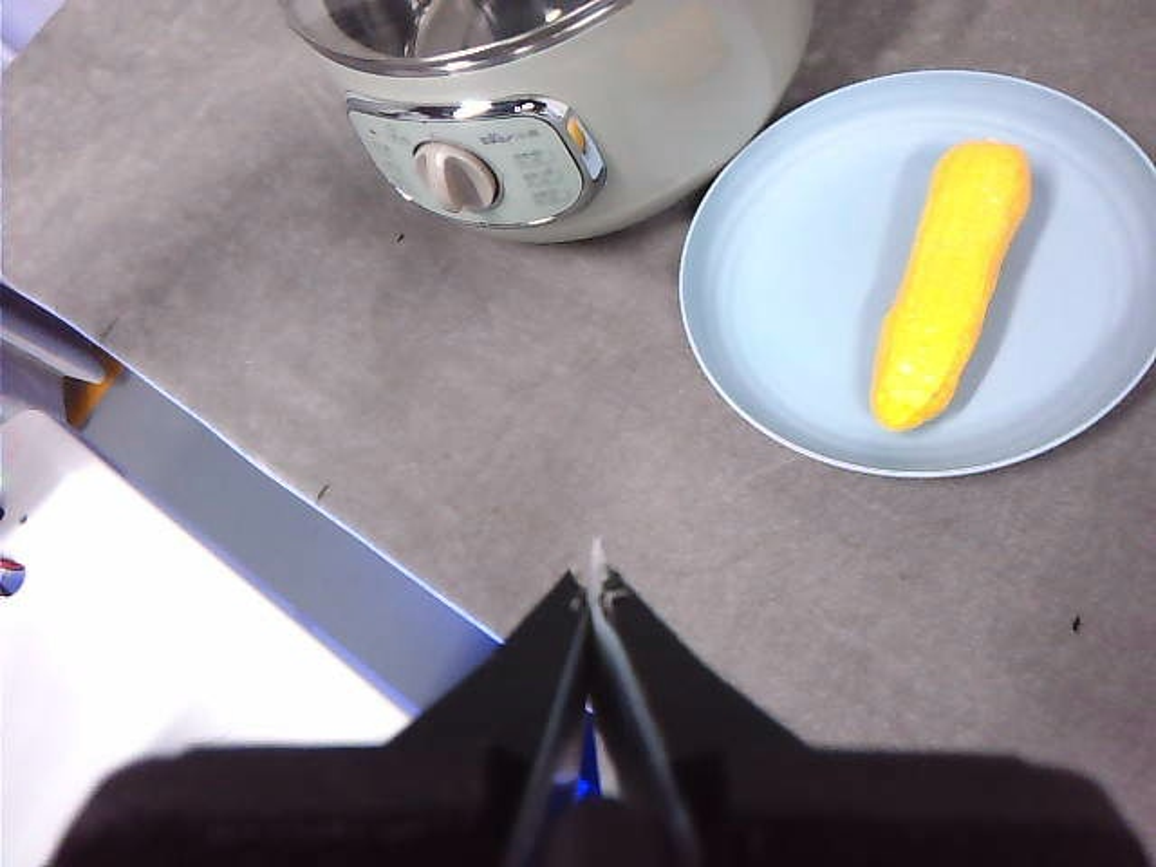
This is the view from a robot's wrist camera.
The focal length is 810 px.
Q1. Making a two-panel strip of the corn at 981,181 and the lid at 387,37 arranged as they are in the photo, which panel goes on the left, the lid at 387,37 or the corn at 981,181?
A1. The lid

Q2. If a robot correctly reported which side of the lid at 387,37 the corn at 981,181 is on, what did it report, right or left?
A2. Right

